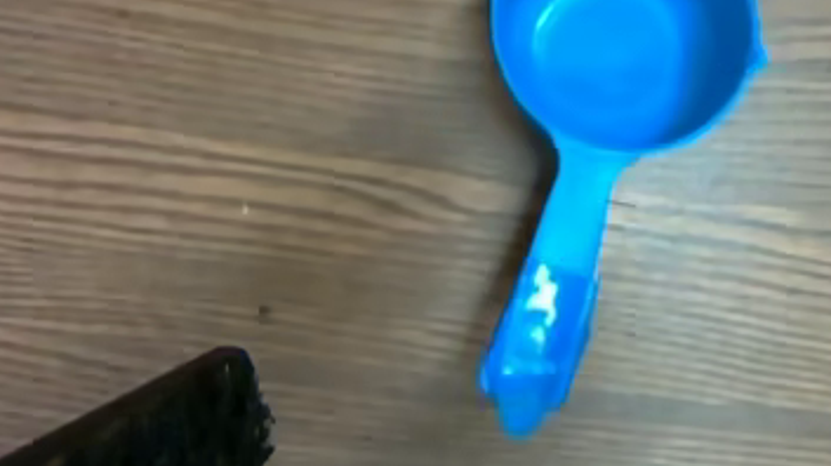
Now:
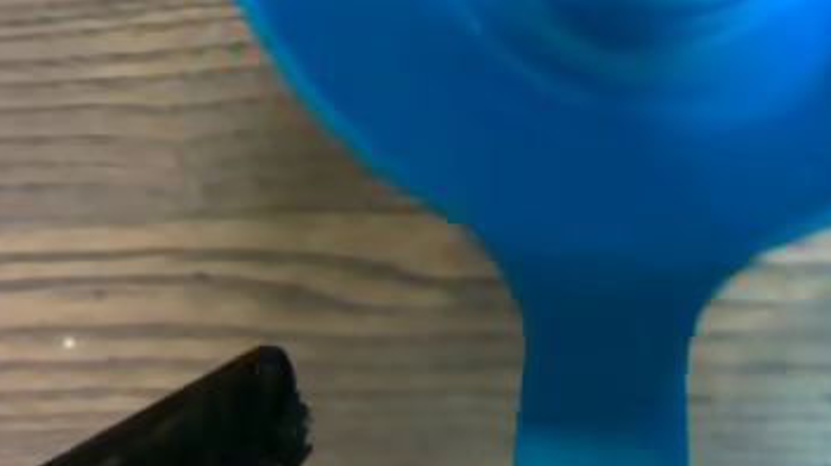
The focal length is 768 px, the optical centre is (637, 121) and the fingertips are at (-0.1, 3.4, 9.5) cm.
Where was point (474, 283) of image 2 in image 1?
[483, 213]
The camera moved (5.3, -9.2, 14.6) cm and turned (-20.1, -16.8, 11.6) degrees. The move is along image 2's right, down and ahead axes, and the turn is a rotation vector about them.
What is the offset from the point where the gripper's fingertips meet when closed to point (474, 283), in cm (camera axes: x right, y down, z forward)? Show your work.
Same point in image 1: (483, 213)
Lens distortion: small
Corrected for the turn = (483, 213) rotated by (20.1, 16.8, -11.6) degrees = (704, -53)
Shift in y = -53 − 283 = -336 px
Pixels from centre = -53 − 121 = -174 px
Depth = (focal length × move down − pixels from centre × move ahead) / shift = (768 × (-9.2) − (-174) × 14.6) / (-336) = (-7065.6 − (-2540.4)) / (-336) = -4525.2 / (-336) = 13.5 cm
Right of the camera = (x − centre x) × depth / focal length = (474 − 637) × 13.5 / 768 = -2.9 cm
Down from the camera = (y − centre y) × depth / focal length = (283 − 121) × 13.5 / 768 = 2.8 cm
From the fingertips = (right, down, depth) − fingertips = (-2.9, 2.8, 13.5) − (-0.1, 3.4, 9.5) = (-2.8, -0.6, 4.0) cm
Between the fingers? no
